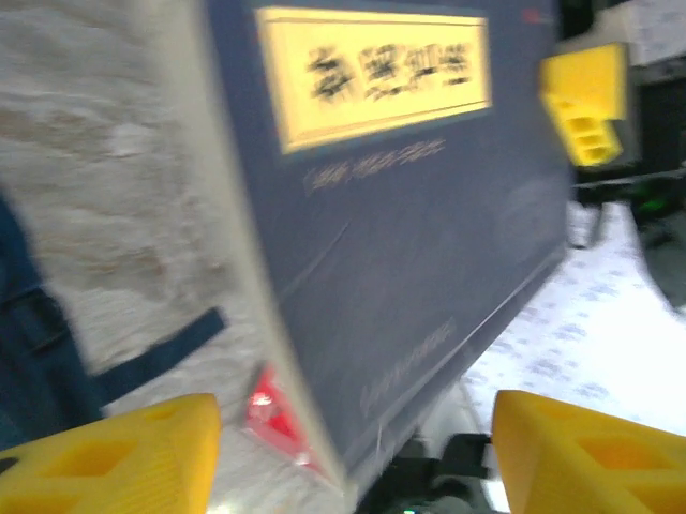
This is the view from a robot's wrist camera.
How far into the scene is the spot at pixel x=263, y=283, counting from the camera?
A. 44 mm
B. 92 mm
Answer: B
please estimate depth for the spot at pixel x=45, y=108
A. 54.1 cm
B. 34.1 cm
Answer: B
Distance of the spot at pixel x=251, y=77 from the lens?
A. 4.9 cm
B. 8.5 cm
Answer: B
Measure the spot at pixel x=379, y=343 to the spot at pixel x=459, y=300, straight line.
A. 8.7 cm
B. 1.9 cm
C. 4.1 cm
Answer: C
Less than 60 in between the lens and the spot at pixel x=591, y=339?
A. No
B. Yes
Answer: B
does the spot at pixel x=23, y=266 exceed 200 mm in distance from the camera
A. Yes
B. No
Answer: A
